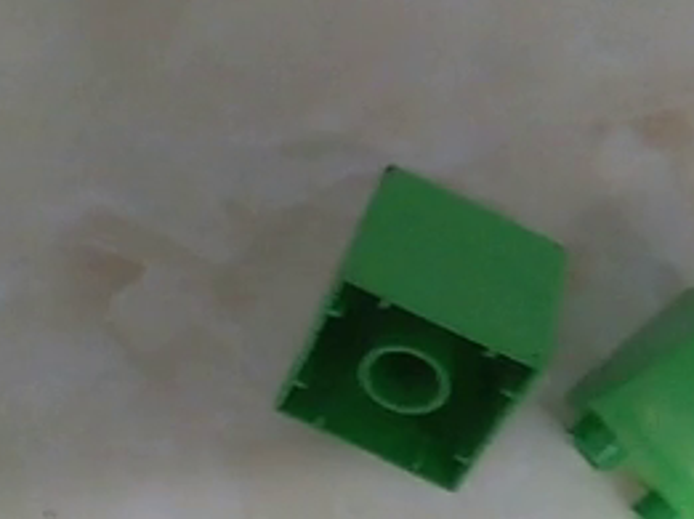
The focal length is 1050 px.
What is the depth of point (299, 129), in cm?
17.4
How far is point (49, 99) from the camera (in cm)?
17.1
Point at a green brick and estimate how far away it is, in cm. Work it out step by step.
Position in the image: (432, 334)
Edge pixels: (378, 454), (491, 210)
Size in pixels = √((491 - 378)² + (454 - 210)²) = 269 px
True size ≈ 4.1 cm
Distance = focal length · true size / size in pixels = 1050 · 4.1 / 269 = 16.0 cm
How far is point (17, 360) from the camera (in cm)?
16.9
